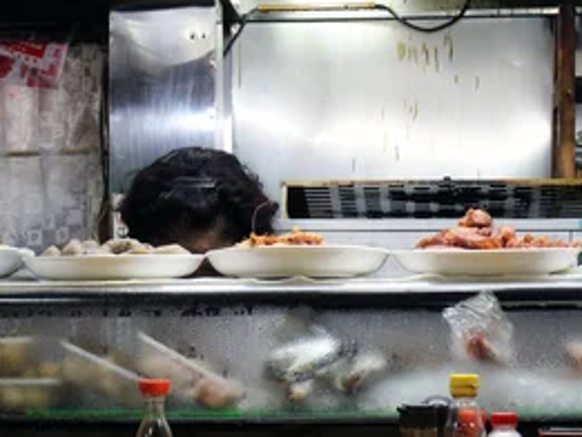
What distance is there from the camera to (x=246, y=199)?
576 cm

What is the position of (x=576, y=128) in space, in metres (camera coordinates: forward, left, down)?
(7.67, -1.51, -0.48)

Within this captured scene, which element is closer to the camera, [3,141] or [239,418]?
[239,418]

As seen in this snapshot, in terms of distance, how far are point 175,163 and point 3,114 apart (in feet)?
6.39

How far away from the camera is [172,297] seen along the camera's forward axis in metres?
3.54

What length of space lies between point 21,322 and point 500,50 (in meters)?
4.45

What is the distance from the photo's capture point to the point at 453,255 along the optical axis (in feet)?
11.5

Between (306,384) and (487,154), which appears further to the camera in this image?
(487,154)

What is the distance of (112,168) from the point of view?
23.3 feet

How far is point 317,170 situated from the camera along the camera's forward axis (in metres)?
7.55

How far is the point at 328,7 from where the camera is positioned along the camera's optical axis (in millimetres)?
7523

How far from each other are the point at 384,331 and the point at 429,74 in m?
4.17

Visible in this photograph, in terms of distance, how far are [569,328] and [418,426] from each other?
48 centimetres

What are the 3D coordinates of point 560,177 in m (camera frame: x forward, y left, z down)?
(7.30, -1.36, -0.21)

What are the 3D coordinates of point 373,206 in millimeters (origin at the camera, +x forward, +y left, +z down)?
(6875, -393, -60)

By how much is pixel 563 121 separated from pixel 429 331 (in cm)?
398

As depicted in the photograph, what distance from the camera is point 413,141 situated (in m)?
7.56

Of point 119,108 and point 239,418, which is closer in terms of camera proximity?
point 239,418

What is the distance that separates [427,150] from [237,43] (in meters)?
1.15

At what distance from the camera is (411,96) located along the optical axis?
7567 millimetres

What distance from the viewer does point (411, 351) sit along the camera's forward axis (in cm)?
357
